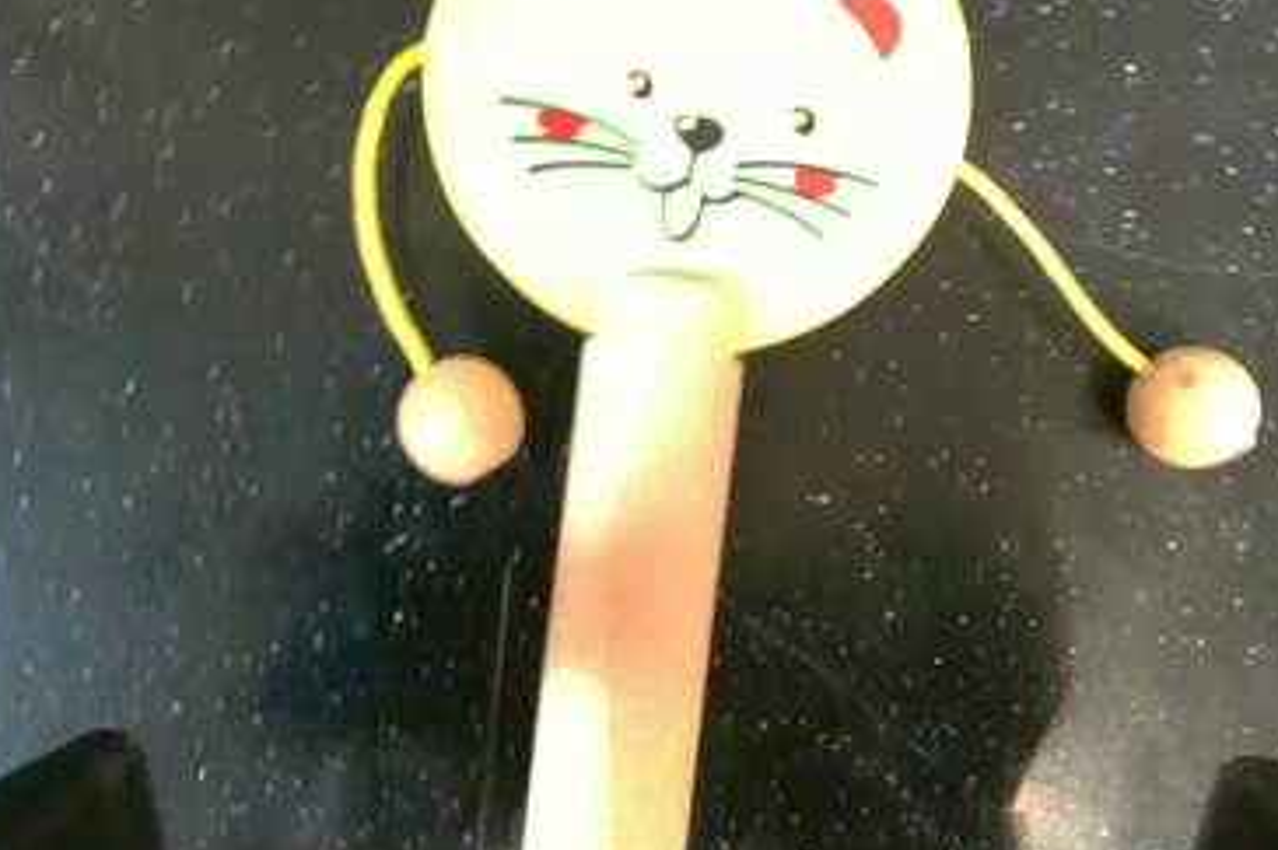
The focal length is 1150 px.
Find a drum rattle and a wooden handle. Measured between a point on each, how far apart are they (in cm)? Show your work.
Drum rattle: pixel (695, 54), depth ≈ 9.7 cm
Wooden handle: pixel (663, 372), depth ≈ 9.6 cm
Difference across the image ≈ 2.7 cm
Depth difference = 9.7 - 9.6 = 0.1 cm
Total distance = √(difference across the image² + depth difference²) = √(2.7² + 0.1²) = 2.7 cm
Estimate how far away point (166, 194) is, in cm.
11.3
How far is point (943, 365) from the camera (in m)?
0.12
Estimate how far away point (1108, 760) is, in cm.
12.2
